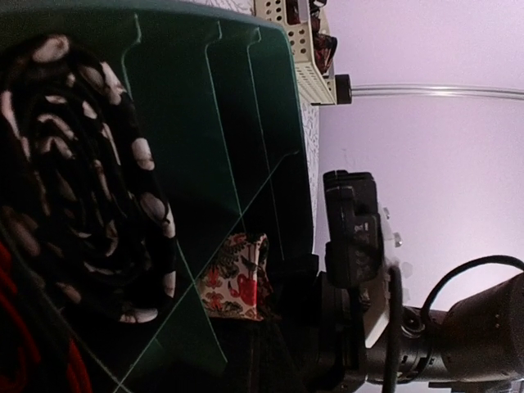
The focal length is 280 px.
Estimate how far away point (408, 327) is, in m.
0.143
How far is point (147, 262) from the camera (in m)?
0.107
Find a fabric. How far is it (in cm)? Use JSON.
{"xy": [235, 290], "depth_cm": 13.5}
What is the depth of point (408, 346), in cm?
13.7
